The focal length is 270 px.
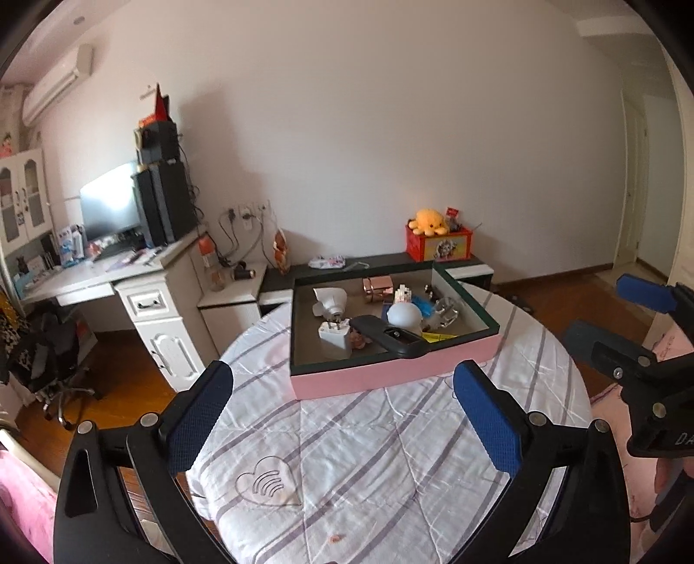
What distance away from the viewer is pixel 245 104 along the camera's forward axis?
1064 millimetres

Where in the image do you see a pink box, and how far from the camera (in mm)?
(391, 378), 317 mm

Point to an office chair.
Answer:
(57, 360)

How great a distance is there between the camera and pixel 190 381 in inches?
44.26

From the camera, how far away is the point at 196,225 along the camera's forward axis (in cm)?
123.7

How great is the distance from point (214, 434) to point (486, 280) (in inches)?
53.94

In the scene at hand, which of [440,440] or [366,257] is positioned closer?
[440,440]

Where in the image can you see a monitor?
(109, 208)

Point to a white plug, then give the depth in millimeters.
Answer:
(334,339), 361 millimeters

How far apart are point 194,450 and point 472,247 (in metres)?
1.782

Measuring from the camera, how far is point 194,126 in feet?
3.497

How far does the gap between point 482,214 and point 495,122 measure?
2.022ft

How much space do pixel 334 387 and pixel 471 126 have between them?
1.591 m

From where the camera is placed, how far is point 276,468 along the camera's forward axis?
8.82 inches

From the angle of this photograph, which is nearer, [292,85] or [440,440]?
[440,440]

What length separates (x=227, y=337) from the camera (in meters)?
1.215

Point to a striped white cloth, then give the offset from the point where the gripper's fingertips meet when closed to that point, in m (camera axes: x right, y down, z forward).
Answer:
(369,456), offset (0.030, 0.141, 0.104)

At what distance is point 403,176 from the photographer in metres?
1.334

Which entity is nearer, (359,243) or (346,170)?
(346,170)

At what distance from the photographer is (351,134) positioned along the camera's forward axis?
1.206 meters

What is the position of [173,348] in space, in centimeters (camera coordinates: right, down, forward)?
(-76.0, 28.4, 102.0)

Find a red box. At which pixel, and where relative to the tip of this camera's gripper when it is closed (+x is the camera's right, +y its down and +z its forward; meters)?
[438,245], offset (0.507, -0.241, 1.181)

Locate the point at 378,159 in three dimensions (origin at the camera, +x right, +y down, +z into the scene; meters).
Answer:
(0.194, -0.660, 1.278)
